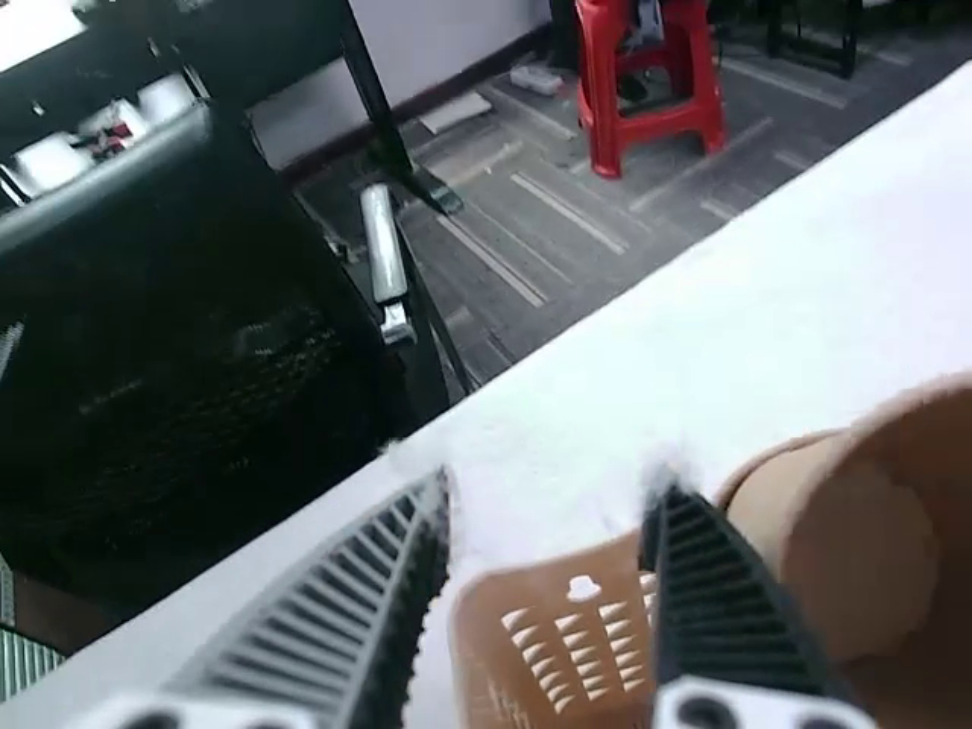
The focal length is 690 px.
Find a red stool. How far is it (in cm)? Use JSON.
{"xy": [612, 140], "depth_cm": 158.1}
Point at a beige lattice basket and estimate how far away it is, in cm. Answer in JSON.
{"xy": [552, 652], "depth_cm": 25.3}
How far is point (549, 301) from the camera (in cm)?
142.3
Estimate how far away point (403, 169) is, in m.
1.791
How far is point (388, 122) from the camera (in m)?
1.696
